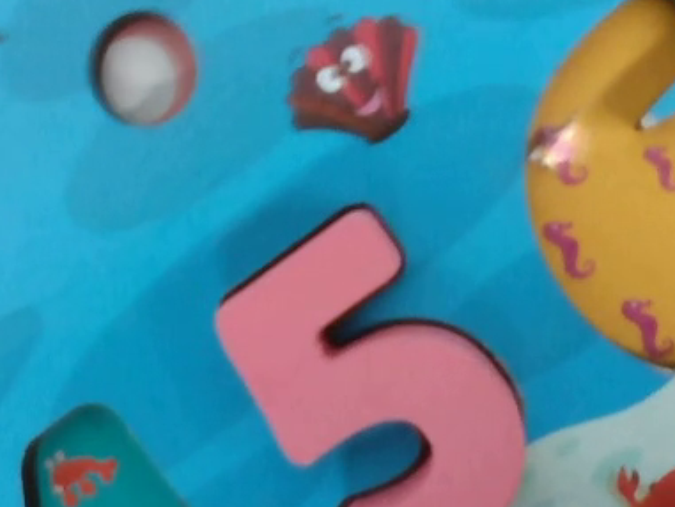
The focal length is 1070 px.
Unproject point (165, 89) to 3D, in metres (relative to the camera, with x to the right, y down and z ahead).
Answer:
(-0.018, -0.017, 0.113)

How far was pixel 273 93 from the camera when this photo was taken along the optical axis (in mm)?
112

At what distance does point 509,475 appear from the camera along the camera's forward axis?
105 millimetres

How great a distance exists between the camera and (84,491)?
11.8cm

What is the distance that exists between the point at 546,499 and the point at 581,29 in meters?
0.05

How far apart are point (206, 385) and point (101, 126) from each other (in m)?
0.03

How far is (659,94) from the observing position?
10.8 centimetres

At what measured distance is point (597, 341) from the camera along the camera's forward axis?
0.11m

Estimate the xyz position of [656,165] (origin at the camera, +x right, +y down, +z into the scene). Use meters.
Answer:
(0.032, -0.009, 0.108)

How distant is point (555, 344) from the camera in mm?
109

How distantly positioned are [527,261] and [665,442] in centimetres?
2.3

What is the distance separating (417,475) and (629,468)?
22 millimetres

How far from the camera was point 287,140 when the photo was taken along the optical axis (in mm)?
112

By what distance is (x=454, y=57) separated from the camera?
4.32 inches

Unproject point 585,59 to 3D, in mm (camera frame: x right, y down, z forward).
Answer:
(25, -19, 109)

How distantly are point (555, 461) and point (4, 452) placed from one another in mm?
59

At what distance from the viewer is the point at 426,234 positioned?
11.0 cm

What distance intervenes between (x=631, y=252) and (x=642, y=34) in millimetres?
21
